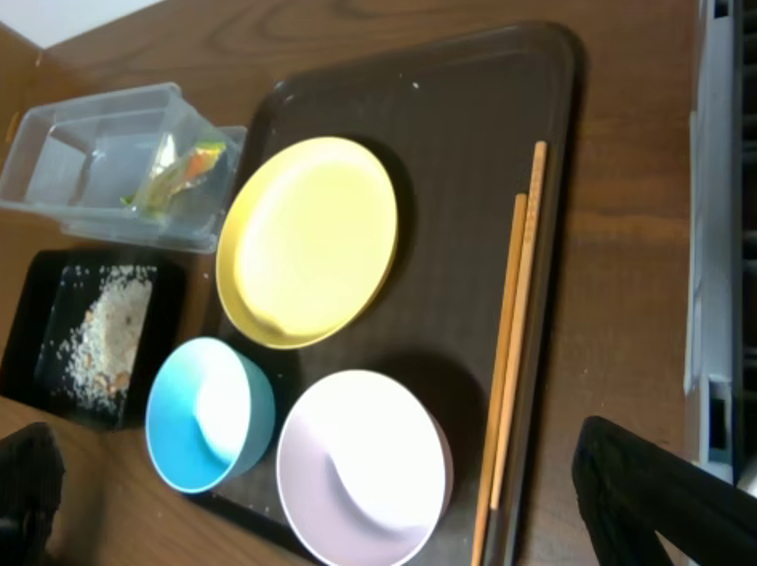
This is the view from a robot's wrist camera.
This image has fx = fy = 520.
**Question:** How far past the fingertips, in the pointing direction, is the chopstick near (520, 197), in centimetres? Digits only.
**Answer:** 26.7

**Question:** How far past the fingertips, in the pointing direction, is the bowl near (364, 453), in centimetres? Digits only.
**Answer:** 20.5

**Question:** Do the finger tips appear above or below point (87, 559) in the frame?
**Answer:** above

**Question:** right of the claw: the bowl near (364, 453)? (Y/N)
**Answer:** Y

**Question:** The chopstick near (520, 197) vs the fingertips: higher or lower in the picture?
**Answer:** higher

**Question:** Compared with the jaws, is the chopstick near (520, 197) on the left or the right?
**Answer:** right

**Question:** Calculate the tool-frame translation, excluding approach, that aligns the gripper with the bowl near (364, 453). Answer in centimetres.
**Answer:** right by 3.8 and down by 19.1

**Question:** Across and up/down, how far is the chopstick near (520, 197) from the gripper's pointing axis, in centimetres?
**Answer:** right by 14.1 and down by 2.5

